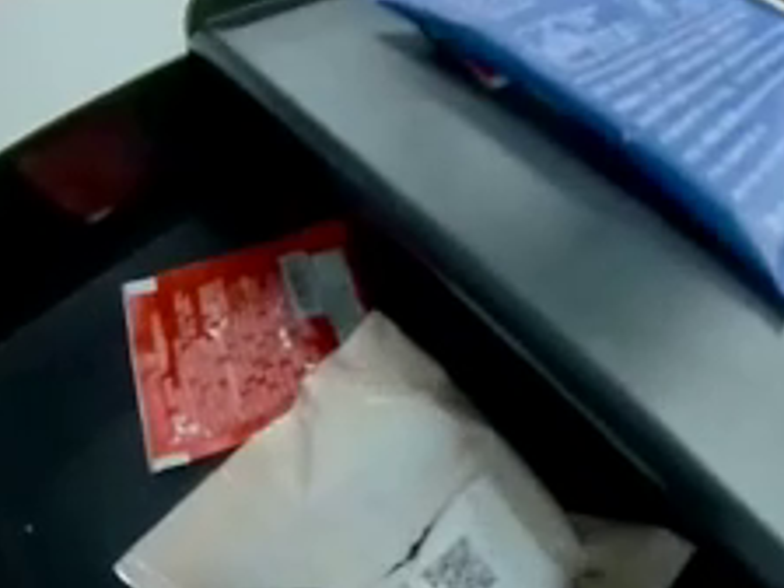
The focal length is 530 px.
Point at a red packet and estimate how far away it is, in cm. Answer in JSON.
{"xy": [222, 334], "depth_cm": 14.0}
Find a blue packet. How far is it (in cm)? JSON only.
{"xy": [743, 110], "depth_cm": 9.7}
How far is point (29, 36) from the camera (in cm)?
25.0
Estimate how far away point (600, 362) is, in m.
0.076
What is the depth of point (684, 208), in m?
0.091
